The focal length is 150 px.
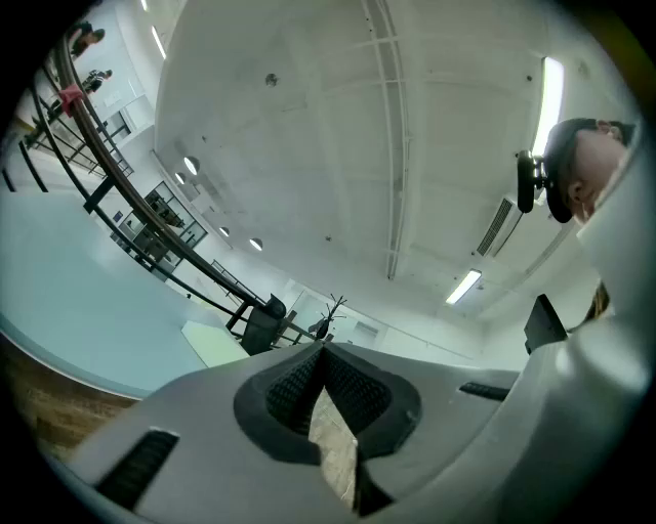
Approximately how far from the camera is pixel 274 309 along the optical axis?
1.39 meters

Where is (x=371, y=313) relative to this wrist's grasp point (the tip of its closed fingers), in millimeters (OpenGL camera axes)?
(1133, -1360, -3789)

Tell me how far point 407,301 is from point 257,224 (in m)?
5.49

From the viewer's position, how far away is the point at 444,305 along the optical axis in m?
3.54

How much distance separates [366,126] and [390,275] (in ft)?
11.30

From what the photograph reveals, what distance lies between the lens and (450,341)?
3.00 metres

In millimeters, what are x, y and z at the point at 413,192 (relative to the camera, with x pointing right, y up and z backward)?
(1310, 1045, -2100)

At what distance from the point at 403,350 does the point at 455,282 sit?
205.4cm

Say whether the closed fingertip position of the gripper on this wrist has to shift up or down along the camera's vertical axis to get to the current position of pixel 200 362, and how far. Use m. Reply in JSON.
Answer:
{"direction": "down", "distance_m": 0.269}

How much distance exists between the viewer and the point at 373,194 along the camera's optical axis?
2.64 m

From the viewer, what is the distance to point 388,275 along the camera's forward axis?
4061mm

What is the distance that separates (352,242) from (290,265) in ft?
7.67

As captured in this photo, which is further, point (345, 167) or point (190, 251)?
point (345, 167)

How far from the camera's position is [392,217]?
8.524 feet

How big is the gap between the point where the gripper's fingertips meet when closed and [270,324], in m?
1.51

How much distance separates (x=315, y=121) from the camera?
201.7 centimetres

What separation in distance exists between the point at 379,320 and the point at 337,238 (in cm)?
244.4

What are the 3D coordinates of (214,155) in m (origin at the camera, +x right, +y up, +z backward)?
(-3.263, 3.040, -3.332)

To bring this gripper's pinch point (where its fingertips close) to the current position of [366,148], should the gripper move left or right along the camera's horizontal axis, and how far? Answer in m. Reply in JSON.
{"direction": "right", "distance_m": 0.580}

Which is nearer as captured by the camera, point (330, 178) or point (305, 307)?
point (330, 178)

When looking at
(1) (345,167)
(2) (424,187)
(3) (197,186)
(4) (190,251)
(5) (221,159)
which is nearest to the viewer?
(4) (190,251)

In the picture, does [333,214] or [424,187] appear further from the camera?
[333,214]

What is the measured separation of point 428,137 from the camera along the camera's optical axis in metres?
1.44

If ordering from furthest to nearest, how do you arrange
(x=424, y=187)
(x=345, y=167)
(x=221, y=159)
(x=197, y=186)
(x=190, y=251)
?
(x=197, y=186)
(x=221, y=159)
(x=345, y=167)
(x=424, y=187)
(x=190, y=251)

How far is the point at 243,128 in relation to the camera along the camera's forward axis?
97.31 inches

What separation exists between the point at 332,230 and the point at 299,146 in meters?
2.15

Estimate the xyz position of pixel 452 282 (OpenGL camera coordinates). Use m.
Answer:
(2.916, -0.531, -3.054)
